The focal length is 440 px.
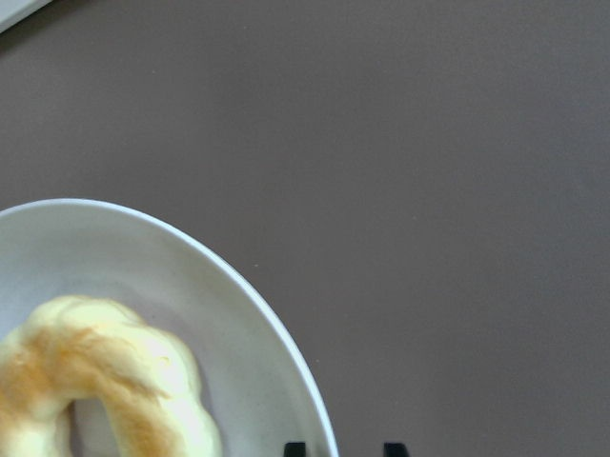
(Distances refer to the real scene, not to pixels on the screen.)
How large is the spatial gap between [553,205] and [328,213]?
11.1cm

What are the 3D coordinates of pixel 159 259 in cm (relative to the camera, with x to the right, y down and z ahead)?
(-6.8, 1.5, 20.4)

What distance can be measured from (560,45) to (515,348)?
0.148 metres

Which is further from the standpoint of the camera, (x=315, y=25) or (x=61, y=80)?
(x=61, y=80)

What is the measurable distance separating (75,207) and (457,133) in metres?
0.186

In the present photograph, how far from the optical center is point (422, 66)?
23.2cm

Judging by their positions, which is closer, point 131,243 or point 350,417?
point 131,243

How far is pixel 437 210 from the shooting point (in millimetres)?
227

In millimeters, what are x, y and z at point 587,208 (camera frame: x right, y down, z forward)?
(131, -8, 205)

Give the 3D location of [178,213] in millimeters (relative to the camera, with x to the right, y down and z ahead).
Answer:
(-80, -8, 277)

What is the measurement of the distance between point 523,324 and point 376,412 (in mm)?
88

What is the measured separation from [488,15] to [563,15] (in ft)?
0.112

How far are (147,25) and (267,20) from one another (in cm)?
8.7

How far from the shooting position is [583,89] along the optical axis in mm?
207

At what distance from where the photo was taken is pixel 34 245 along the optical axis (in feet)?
0.649

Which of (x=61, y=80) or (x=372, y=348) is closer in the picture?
(x=372, y=348)

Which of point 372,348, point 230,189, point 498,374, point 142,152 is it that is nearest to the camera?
point 498,374

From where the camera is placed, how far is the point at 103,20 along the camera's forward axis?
30.1 cm

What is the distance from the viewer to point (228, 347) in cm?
19.9

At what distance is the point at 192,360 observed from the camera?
0.627 feet

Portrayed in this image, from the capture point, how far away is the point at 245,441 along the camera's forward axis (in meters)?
0.190

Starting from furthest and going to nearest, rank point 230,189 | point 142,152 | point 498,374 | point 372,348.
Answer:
point 142,152, point 230,189, point 372,348, point 498,374

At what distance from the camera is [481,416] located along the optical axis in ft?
0.708
